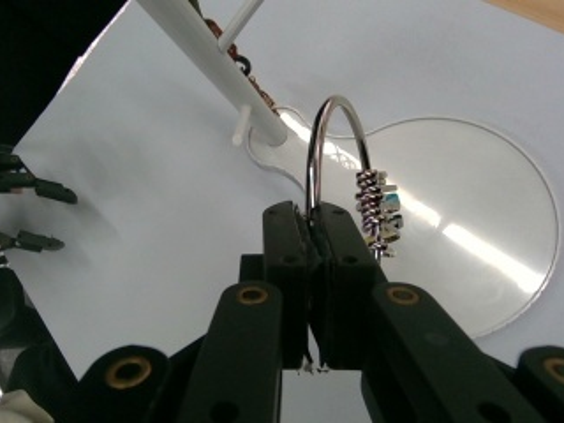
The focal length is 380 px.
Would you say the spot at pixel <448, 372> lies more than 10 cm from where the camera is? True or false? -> False.
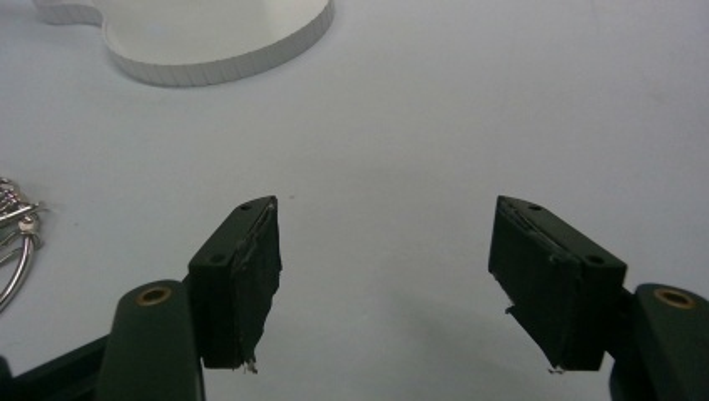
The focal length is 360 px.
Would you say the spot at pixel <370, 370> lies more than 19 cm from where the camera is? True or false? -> False.
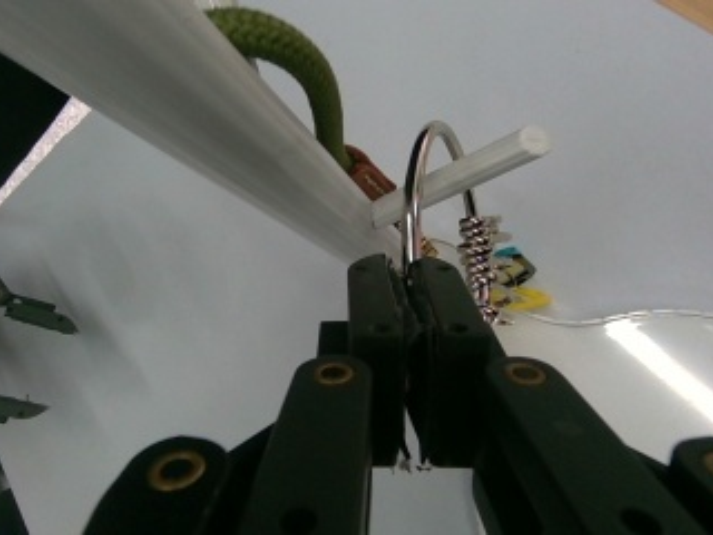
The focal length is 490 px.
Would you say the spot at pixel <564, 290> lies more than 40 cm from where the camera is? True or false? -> False.
